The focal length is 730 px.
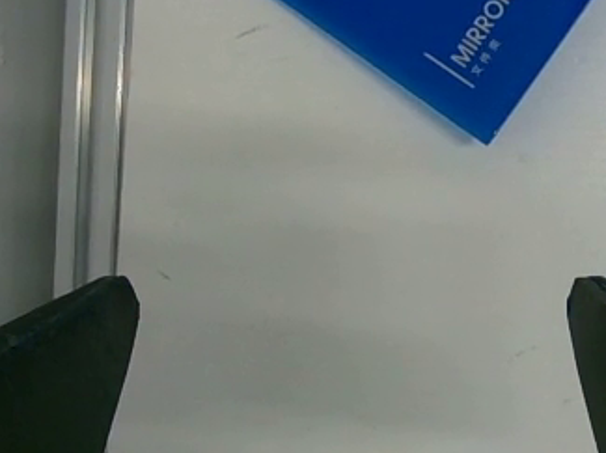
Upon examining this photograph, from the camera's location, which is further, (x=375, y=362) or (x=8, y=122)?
(x=8, y=122)

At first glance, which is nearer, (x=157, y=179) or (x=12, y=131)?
(x=157, y=179)

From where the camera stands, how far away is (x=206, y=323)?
303 mm

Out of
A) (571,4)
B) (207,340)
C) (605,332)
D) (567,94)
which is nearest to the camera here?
(605,332)

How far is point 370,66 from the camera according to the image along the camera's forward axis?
0.273 metres

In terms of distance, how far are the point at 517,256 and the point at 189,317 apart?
135 millimetres

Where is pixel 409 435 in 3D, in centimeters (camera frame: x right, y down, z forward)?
(4.1, 8.1, 28.1)

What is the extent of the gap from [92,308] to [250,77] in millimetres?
171

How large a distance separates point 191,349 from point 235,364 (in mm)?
20

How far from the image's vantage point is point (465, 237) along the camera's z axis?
0.268 metres

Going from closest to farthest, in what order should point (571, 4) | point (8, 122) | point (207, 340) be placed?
point (571, 4) < point (207, 340) < point (8, 122)

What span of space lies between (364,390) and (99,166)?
152 mm

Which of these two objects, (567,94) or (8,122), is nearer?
(567,94)

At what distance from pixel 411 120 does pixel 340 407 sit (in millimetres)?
115

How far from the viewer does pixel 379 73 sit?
10.72 inches

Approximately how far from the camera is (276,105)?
0.286 metres

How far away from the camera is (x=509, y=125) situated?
25.9 centimetres

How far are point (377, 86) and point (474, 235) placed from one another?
0.219 ft

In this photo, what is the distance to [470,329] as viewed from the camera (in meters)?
0.270

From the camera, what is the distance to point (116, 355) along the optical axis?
14.6cm

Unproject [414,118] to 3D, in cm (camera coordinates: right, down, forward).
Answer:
(4.2, -4.1, 27.0)

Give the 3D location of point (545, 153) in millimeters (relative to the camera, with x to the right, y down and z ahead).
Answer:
(88, -26, 256)

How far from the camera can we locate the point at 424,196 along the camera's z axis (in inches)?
10.68
